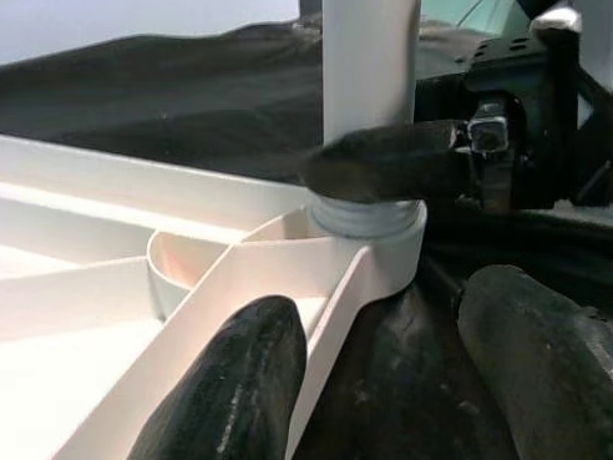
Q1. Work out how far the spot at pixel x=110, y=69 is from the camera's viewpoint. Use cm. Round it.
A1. It's about 48 centimeters away.

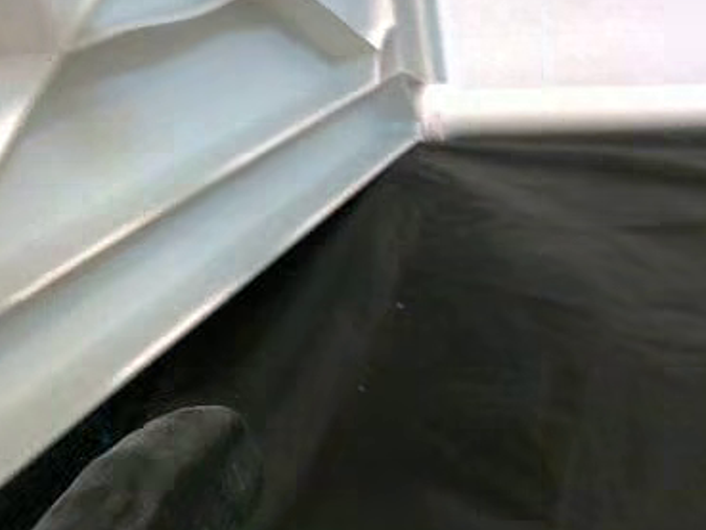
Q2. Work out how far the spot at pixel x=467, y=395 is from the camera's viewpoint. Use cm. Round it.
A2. It's about 28 centimeters away.

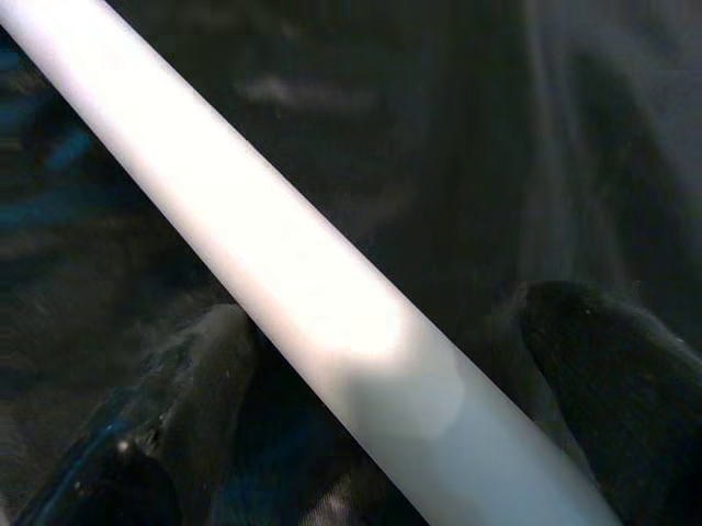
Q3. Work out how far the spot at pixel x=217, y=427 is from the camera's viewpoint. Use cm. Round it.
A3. It's about 7 centimeters away.

